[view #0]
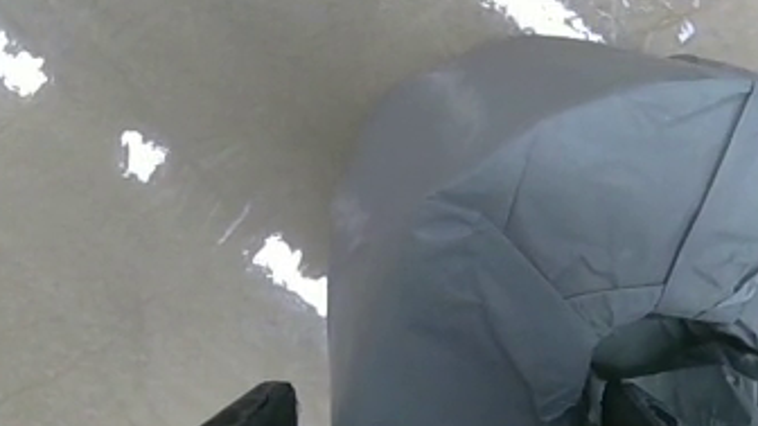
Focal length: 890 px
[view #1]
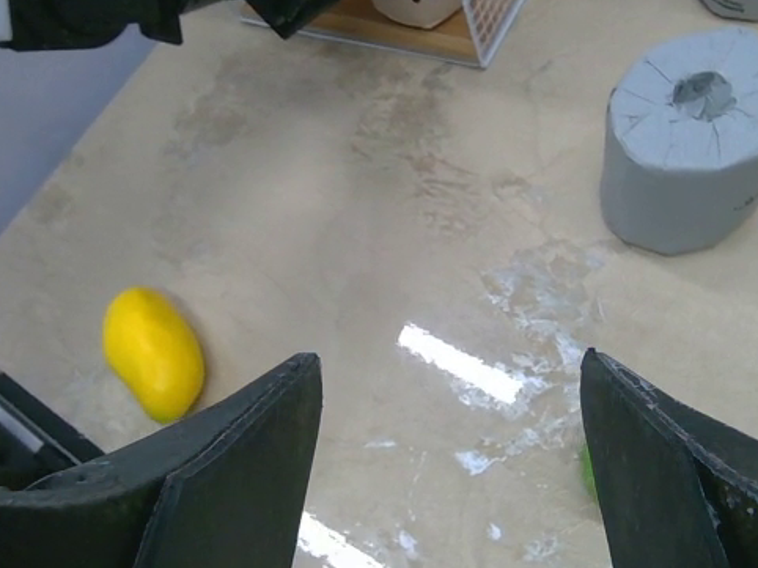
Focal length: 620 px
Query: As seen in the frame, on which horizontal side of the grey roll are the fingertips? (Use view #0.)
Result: Left
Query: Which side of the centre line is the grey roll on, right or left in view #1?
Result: Right
